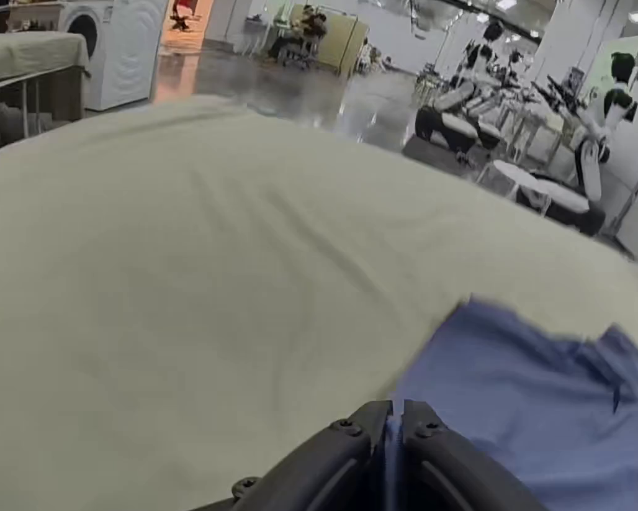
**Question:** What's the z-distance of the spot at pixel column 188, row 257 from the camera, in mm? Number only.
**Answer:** 369

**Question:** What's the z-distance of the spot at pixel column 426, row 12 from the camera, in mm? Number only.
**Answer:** 6286

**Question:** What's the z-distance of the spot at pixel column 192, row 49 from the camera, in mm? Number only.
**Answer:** 5706

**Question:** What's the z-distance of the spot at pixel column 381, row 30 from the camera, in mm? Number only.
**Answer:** 6491

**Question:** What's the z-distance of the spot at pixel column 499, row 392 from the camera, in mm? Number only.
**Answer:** 286

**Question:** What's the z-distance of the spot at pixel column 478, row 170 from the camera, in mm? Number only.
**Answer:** 3198

